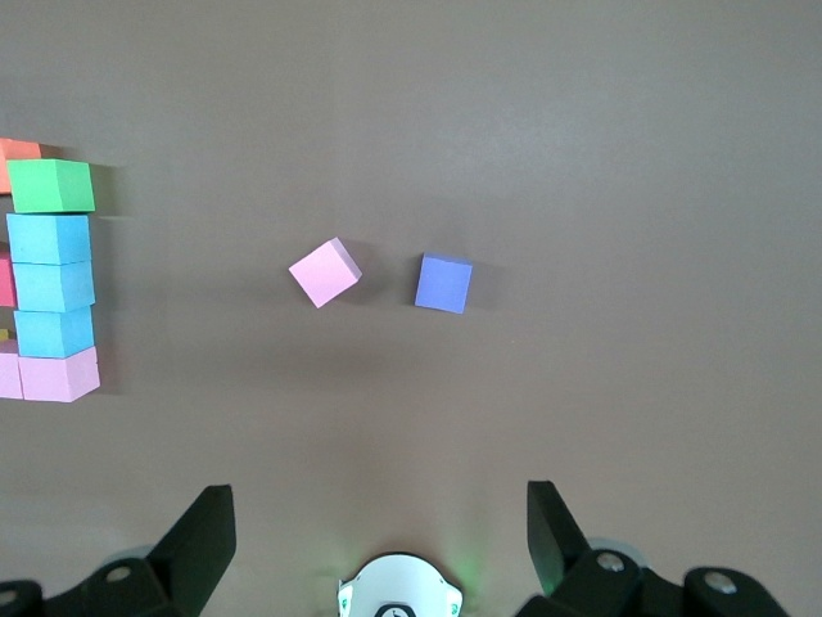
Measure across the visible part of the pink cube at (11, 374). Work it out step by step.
Physical size ≈ 7.7 cm
Edges: (11, 339), (11, 397)
Size in the image = 397 − 339 = 58 px
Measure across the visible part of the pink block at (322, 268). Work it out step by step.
Physical size ≈ 5.6 cm
Edges: (312, 252), (339, 292)
Size in the image = √((339 − 312)² + (292 − 252)²) = 48 px
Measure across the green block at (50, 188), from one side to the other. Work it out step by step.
Physical size ≈ 6.2 cm
Edges: (50, 160), (50, 212)
Size in the image = 212 − 160 = 52 px
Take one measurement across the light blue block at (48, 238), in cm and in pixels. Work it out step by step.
Physical size ≈ 6.0 cm
Edges: (48, 215), (48, 264)
Size in the image = 264 − 215 = 49 px
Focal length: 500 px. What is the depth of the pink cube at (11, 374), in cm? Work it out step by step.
Distance from the camera = focal length × physical size ÷ size in the image = 500 × 7.7 ÷ 58 = 66.4 cm
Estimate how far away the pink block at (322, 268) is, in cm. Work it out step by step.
Distance from the camera = focal length × physical size ÷ size in the image = 500 × 5.6 ÷ 48 = 58.3 cm
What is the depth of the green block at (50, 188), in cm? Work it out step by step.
Distance from the camera = focal length × physical size ÷ size in the image = 500 × 6.2 ÷ 52 = 59.6 cm
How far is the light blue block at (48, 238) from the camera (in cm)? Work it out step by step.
Distance from the camera = focal length × physical size ÷ size in the image = 500 × 6.0 ÷ 49 = 61.2 cm
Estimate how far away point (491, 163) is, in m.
0.621
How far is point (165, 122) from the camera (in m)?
0.624
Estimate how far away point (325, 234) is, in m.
0.648
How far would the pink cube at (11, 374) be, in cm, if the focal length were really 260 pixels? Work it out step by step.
Distance from the camera = focal length × physical size ÷ size in the image = 260 × 7.7 ÷ 58 = 34.5 cm
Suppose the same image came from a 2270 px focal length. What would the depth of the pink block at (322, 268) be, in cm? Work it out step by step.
Distance from the camera = focal length × physical size ÷ size in the image = 2270 × 5.6 ÷ 48 = 264.8 cm
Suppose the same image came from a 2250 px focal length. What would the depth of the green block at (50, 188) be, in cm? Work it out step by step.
Distance from the camera = focal length × physical size ÷ size in the image = 2250 × 6.2 ÷ 52 = 268.3 cm
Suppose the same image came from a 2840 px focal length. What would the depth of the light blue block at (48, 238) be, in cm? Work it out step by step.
Distance from the camera = focal length × physical size ÷ size in the image = 2840 × 6.0 ÷ 49 = 347.8 cm
